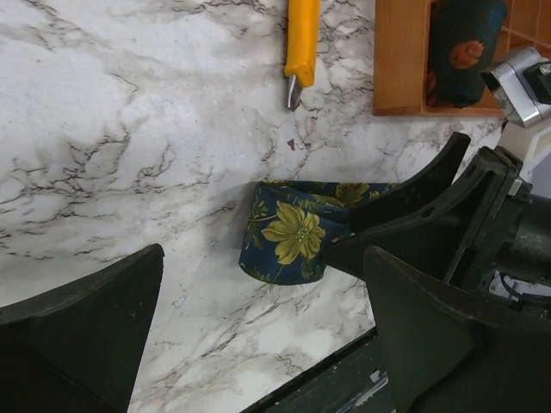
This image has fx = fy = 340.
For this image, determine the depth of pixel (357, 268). 22.9 centimetres from the camera.
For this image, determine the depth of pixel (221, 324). 24.8 centimetres from the camera.
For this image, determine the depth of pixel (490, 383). 6.3 centimetres from the camera.
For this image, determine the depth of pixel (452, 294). 9.0 centimetres from the camera.
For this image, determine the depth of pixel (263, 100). 24.0 centimetres from the camera.
